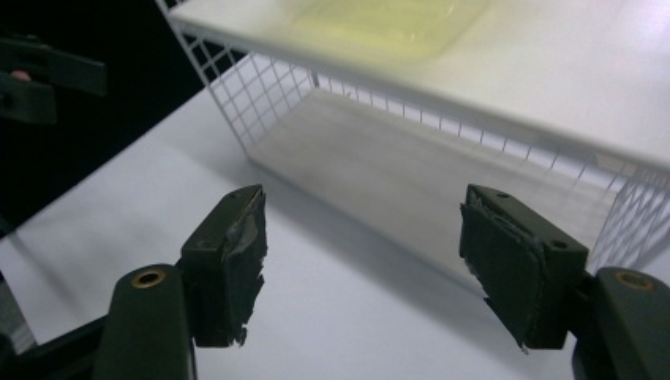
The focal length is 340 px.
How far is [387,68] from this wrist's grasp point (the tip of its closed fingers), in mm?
129

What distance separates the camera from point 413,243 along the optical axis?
338mm

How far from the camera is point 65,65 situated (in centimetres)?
25.4

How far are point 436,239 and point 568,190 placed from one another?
14.0 cm

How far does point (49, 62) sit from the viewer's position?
25.4 centimetres

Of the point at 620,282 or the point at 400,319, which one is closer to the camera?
the point at 620,282

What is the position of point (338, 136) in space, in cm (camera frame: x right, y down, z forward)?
(0.6, -6.8, 44.5)

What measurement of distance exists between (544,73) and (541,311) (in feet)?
0.532

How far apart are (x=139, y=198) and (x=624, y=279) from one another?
513 millimetres

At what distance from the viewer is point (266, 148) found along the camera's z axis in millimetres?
459

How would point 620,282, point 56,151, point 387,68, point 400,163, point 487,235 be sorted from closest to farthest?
1. point 620,282
2. point 487,235
3. point 387,68
4. point 400,163
5. point 56,151

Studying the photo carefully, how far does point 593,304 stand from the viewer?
0.206 ft

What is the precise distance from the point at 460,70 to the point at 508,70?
2.5cm

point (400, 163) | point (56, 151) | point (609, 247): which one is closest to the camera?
point (609, 247)

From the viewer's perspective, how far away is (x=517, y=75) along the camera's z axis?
18.8 centimetres

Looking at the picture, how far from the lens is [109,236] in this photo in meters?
0.434

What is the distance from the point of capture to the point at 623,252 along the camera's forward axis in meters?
0.295

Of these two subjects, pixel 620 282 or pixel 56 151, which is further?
pixel 56 151

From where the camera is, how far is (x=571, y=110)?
0.168 meters

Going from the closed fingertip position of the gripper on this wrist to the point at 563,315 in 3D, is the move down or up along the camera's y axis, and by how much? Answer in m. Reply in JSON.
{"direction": "down", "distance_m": 0.019}

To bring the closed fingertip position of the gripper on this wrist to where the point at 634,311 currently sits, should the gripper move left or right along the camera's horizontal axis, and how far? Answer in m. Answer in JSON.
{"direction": "right", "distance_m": 0.041}

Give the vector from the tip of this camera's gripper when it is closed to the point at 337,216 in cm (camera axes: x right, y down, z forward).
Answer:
(-0.5, 2.3, 27.6)

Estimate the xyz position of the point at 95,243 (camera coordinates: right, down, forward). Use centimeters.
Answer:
(-30.3, 6.8, 43.3)

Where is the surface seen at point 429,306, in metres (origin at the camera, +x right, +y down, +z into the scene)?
(0.085, 0.105, 0.310)

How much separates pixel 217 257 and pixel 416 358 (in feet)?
0.884

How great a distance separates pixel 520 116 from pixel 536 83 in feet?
0.088

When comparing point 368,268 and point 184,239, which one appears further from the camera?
point 184,239
